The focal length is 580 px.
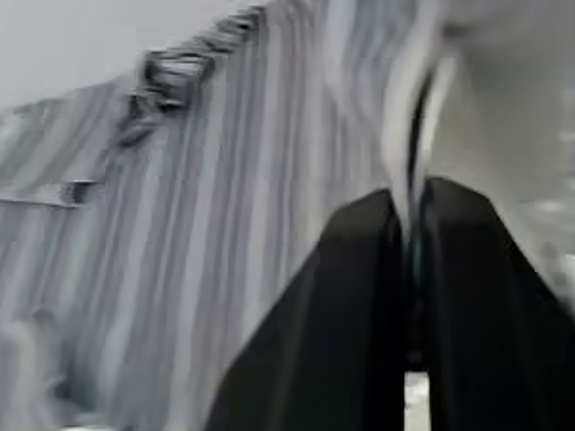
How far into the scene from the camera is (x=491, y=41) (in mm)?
99

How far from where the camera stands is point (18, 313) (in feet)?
0.982

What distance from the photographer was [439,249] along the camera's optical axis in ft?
0.235

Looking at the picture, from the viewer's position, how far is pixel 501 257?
0.070 meters

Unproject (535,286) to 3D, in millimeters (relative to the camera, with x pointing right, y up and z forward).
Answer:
(30, -9, 67)

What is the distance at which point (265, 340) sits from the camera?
6.7 centimetres

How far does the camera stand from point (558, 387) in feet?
0.184

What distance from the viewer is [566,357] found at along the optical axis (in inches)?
2.31

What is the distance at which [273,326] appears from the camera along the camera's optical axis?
68 millimetres
